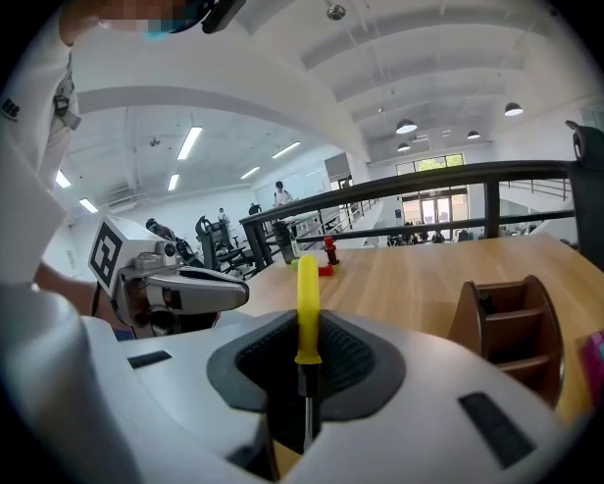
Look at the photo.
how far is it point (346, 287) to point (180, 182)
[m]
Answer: Estimated: 6.64 meters.
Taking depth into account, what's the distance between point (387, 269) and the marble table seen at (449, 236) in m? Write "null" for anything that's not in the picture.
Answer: null
